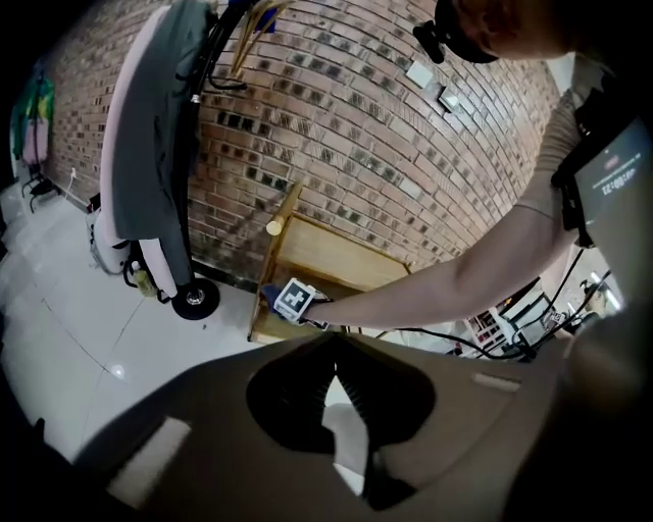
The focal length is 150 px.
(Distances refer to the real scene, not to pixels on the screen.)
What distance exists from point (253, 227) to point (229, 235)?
0.157 meters

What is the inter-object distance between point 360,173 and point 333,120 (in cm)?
23.1

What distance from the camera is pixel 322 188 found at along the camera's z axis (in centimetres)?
61.4

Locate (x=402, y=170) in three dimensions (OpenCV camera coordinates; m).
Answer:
(0.304, -0.377, 0.569)

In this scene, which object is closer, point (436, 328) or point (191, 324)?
point (191, 324)

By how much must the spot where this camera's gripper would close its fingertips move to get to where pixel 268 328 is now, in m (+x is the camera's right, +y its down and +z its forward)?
(-0.363, 0.347, 0.704)

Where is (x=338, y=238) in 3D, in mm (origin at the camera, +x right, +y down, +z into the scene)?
(34, -94, 669)

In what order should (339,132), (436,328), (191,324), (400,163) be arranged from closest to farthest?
(339,132), (400,163), (191,324), (436,328)

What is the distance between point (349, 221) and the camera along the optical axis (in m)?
0.717

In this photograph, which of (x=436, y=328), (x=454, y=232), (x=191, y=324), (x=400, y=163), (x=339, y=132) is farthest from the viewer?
(x=436, y=328)

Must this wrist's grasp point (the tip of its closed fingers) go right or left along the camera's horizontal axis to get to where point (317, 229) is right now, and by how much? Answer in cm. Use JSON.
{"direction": "left", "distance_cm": 6.1}

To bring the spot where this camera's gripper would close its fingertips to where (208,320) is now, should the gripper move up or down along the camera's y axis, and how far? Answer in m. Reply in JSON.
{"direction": "down", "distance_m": 0.295}

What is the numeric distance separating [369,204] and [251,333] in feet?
2.793

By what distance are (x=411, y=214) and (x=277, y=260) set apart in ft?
2.166

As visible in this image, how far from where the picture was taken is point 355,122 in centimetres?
45.6

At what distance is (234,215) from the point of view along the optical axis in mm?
662

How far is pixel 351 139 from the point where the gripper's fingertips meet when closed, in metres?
0.641

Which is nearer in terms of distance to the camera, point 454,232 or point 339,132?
point 339,132

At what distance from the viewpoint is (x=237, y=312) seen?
0.837 m

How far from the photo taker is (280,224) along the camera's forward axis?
280 mm

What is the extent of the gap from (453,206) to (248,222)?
1.051 metres

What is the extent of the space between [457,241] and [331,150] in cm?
89.5

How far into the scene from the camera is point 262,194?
61.3cm

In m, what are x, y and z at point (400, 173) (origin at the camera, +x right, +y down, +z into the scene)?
(0.297, -0.366, 0.578)

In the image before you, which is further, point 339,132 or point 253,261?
point 253,261

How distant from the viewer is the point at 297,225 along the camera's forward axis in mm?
582

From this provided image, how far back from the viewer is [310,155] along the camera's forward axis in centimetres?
53.0
